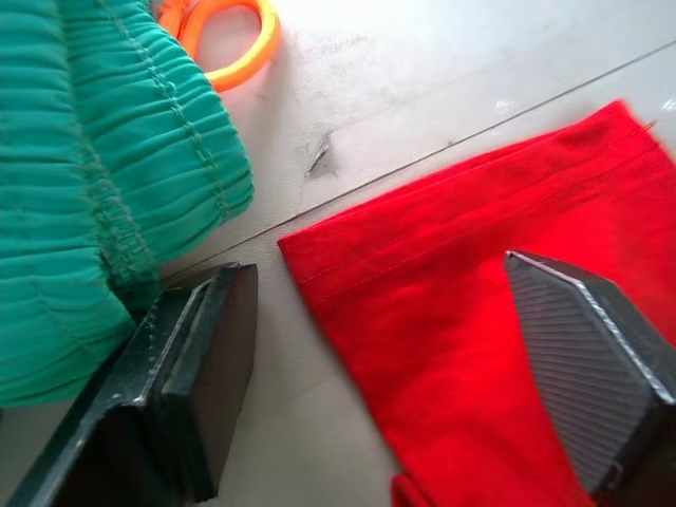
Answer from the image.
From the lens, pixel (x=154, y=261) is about 75 millimetres away.
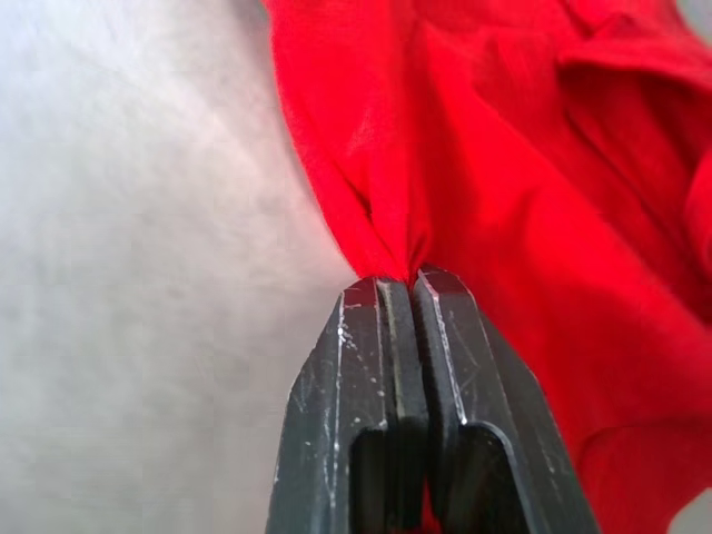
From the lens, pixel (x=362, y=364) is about 62 millimetres away.
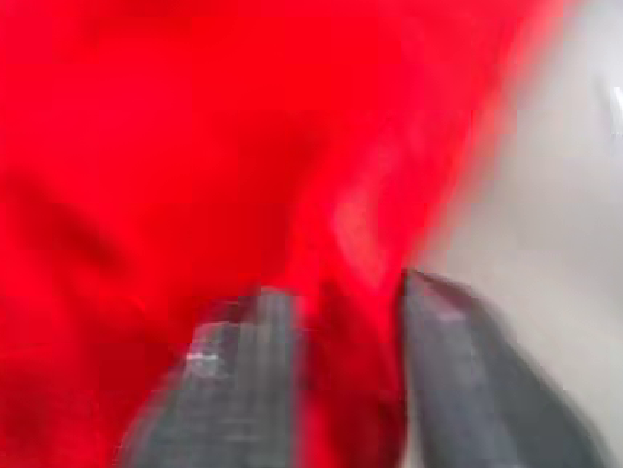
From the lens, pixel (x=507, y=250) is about 130 millimetres away.
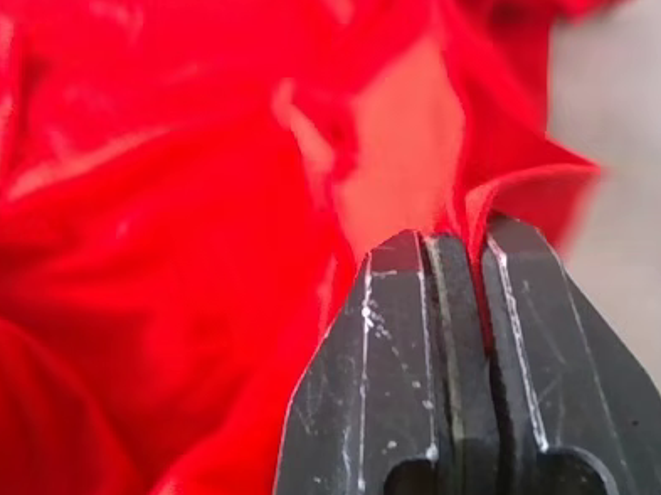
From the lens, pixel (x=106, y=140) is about 210 millimetres away.
